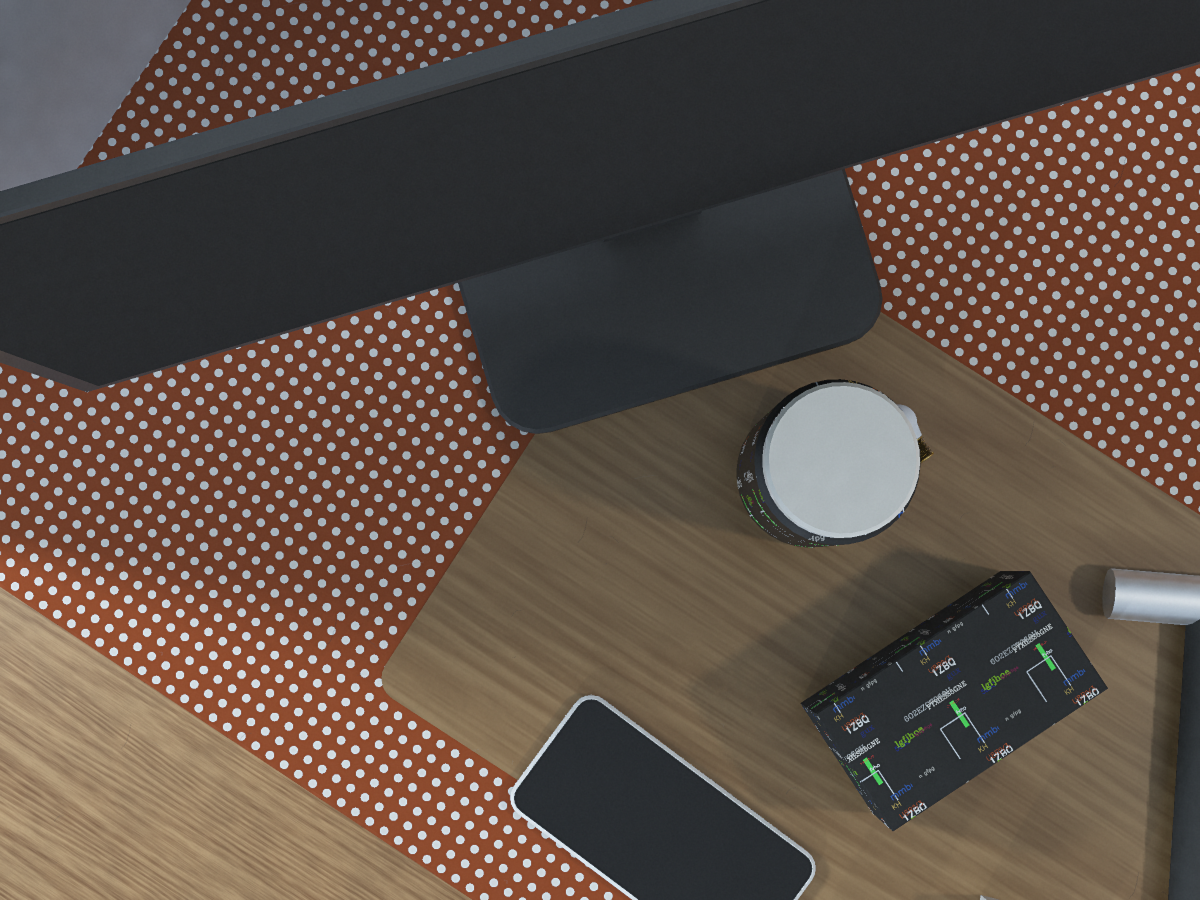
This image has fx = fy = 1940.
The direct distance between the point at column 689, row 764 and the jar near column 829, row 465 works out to 21.6 centimeters.
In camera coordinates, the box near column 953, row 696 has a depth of 97.5 centimeters.
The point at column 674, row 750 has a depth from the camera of 104.7 centimeters.
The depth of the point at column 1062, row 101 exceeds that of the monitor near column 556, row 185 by 16.6 centimeters.
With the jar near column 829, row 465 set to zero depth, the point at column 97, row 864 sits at 87.7 centimeters.
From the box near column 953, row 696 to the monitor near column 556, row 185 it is 34.6 centimeters.
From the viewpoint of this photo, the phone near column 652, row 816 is 103.6 centimeters away.
